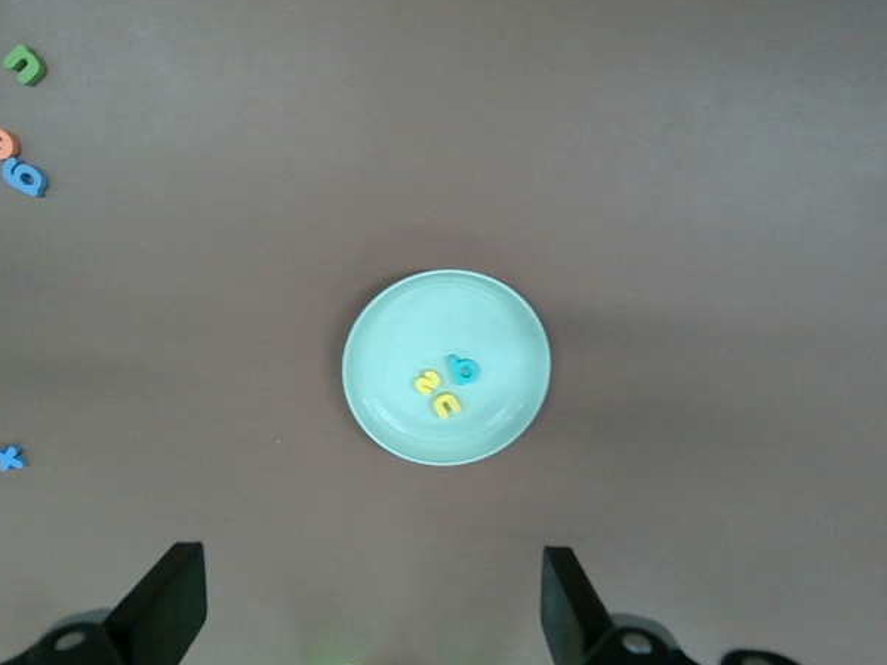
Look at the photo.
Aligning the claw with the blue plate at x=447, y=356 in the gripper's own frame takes 4.5 centimetres right and 0.7 centimetres up.
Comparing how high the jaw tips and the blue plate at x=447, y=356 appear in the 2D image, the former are lower.
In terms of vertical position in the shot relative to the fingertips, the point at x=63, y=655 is further down.
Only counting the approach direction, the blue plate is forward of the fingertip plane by 40.4 centimetres.
